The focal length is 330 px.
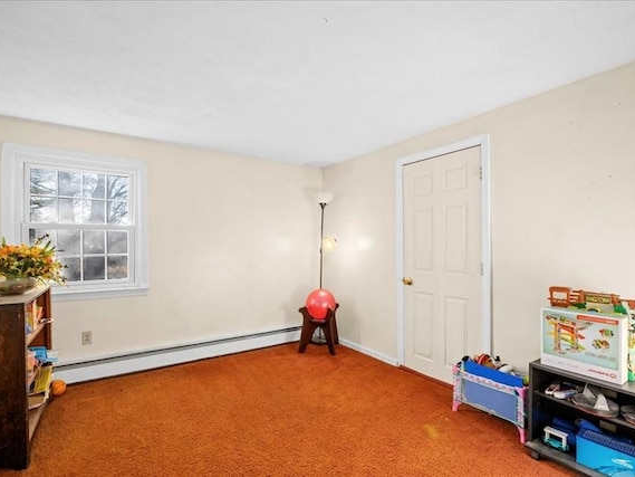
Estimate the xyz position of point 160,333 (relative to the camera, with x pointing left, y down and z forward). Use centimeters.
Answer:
(165, 99, 342)

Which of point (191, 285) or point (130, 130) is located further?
point (191, 285)

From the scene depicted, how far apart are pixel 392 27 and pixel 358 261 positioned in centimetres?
269

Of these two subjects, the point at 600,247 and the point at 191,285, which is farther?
the point at 191,285

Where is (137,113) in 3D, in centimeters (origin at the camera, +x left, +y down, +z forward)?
(148, -103, 268)

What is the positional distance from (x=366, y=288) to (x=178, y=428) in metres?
2.35

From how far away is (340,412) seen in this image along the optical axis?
8.22 ft

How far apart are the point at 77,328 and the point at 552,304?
3.83 meters

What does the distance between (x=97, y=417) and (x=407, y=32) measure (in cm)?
322

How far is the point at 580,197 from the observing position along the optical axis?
2230 millimetres

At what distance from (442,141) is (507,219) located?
3.07 ft

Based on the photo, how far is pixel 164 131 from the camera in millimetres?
3104

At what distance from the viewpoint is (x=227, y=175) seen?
3.86m

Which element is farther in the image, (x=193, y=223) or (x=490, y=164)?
(x=193, y=223)

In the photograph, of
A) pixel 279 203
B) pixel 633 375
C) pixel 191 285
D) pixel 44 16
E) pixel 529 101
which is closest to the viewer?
pixel 44 16

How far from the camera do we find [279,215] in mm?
4253

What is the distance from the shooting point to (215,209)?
3.78 metres

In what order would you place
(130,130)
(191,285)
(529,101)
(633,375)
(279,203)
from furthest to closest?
(279,203), (191,285), (130,130), (529,101), (633,375)

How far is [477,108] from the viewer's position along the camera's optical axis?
105 inches

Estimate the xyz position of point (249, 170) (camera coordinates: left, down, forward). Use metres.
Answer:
(0.84, -0.83, 4.03)

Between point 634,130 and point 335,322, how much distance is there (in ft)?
10.1

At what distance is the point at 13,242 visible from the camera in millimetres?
2740

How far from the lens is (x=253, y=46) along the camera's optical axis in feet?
5.87
